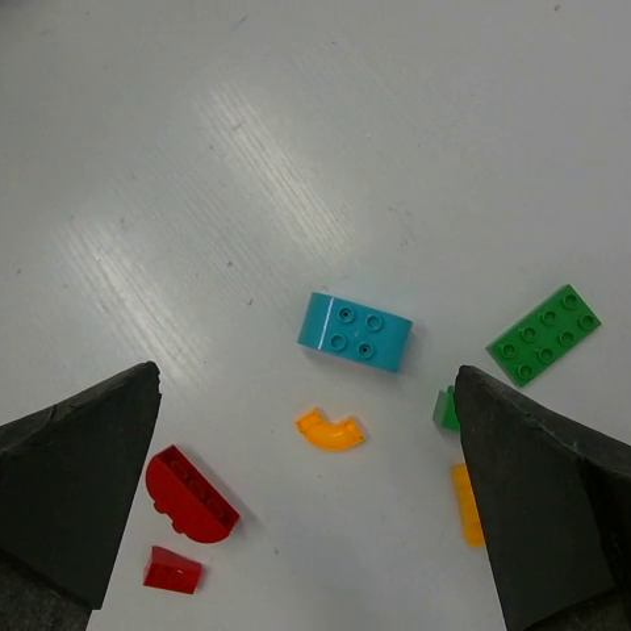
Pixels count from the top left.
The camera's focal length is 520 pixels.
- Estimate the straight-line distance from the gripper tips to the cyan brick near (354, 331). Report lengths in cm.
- 14.2 centimeters
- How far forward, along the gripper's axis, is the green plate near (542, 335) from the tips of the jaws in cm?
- 11.0 centimeters
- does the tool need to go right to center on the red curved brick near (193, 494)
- No
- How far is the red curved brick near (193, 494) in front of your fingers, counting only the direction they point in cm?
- 2.8 centimeters
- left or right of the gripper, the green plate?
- Right
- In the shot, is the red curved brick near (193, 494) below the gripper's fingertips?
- Yes
